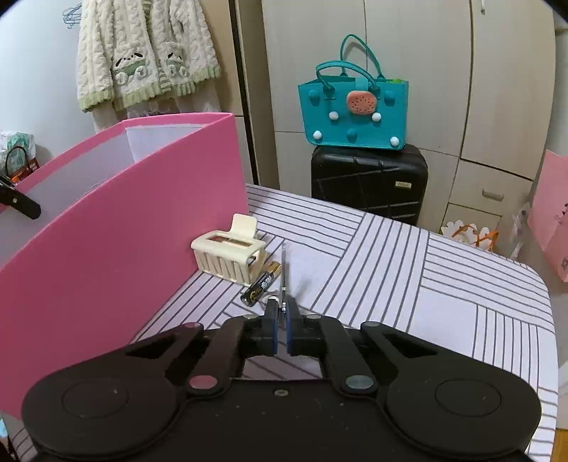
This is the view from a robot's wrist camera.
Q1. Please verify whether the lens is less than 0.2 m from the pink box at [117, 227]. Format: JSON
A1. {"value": true}

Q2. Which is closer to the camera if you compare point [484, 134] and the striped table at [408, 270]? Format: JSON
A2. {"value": "striped table at [408, 270]"}

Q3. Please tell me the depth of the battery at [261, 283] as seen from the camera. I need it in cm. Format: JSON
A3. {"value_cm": 20.8}

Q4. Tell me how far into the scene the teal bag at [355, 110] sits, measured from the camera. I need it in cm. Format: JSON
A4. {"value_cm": 62.6}

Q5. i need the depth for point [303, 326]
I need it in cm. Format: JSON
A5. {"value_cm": 9.7}

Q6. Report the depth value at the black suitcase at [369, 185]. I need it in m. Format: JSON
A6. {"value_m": 0.728}

